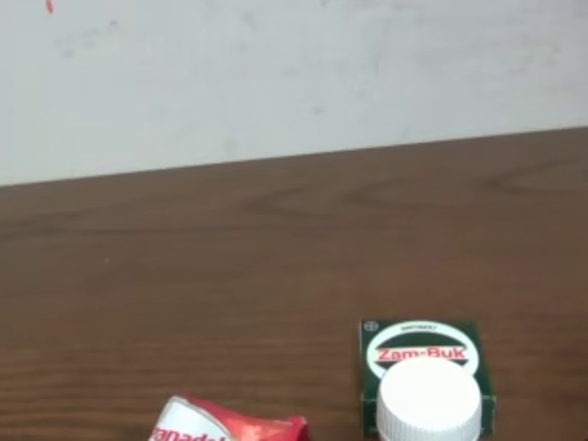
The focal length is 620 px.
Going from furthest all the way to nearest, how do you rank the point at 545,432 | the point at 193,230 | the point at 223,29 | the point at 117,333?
the point at 223,29, the point at 193,230, the point at 117,333, the point at 545,432

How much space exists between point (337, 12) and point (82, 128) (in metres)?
0.265

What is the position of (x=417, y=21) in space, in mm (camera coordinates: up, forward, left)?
(174, 561, -108)

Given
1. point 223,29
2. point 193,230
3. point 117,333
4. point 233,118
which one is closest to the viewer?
point 117,333

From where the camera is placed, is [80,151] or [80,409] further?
[80,151]

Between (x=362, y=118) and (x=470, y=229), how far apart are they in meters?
0.179

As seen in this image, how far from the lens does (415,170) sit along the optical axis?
569mm

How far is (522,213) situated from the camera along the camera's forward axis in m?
0.484

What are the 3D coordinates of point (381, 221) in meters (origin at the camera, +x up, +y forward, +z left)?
(-0.001, 0.493, -0.068)

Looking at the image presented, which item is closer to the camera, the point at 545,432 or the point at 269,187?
the point at 545,432

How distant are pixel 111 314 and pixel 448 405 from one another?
0.296 metres

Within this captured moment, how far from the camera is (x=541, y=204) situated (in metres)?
0.494

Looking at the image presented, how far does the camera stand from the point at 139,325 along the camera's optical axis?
0.405 m

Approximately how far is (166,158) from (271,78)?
132 mm

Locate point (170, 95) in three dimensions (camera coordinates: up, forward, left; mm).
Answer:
(117, 587, 118)

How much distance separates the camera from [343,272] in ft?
1.433

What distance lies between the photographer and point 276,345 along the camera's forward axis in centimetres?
37.5

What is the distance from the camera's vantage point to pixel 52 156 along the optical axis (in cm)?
61.3

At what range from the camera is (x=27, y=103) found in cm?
58.6

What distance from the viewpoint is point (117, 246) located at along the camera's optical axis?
50.0 centimetres

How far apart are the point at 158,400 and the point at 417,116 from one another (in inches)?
15.00

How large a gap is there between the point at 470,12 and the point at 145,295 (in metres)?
0.371
